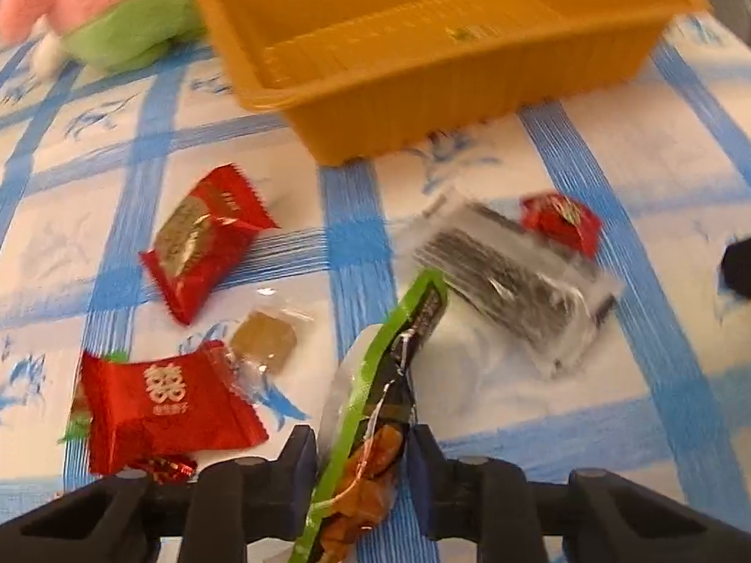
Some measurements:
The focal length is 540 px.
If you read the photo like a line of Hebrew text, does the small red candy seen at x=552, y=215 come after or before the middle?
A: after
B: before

B

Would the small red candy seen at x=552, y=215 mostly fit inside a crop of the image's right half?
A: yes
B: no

A

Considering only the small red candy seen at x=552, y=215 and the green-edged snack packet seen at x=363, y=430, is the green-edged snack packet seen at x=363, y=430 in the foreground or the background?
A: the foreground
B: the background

A

